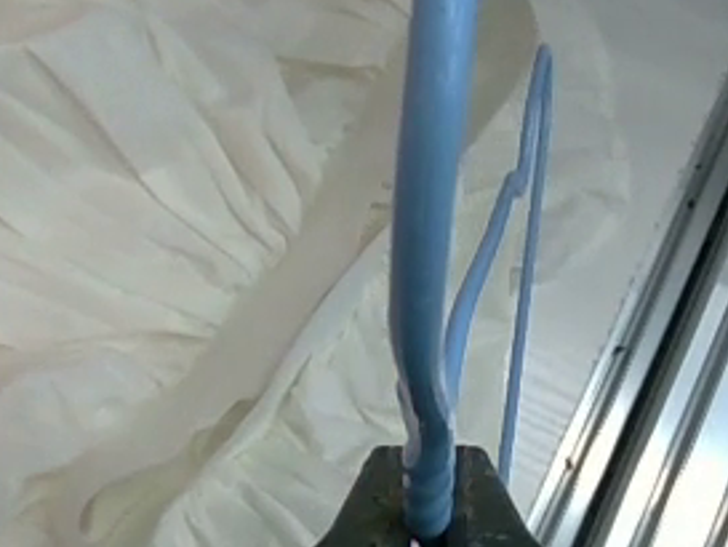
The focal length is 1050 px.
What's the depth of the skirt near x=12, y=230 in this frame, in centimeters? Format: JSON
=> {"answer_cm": 34.7}
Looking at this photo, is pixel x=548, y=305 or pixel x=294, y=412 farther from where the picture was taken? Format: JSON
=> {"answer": "pixel x=548, y=305"}
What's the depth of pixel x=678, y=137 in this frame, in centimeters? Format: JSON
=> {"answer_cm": 46.7}
